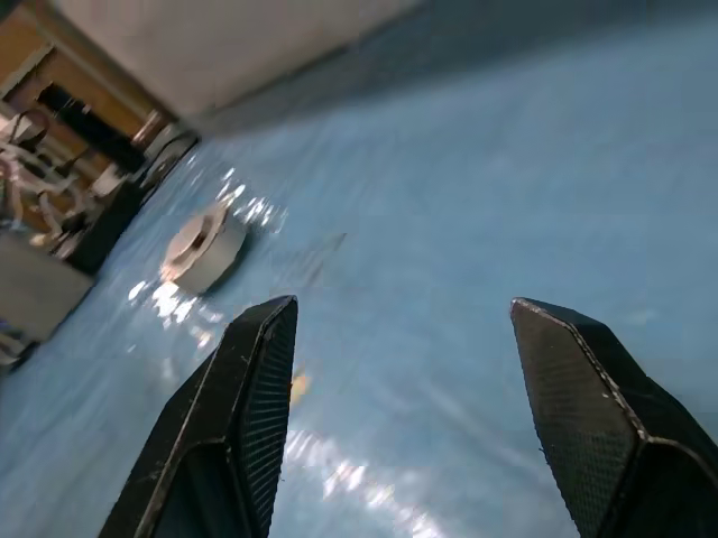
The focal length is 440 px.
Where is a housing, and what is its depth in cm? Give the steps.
Pixel: (206, 250)
Opposite edges: (174, 283), (232, 218)
Apparent size = sqrt((232 - 174)^2 + (283 - 218)^2) = 87 px
Actual size ≈ 8.1 cm
Distance = focal length * actual size / apparent size = 440 * 8.1 / 87 = 41.0 cm
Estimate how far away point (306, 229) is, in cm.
36.0
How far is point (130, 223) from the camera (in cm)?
89.6
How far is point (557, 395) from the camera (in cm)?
8.1
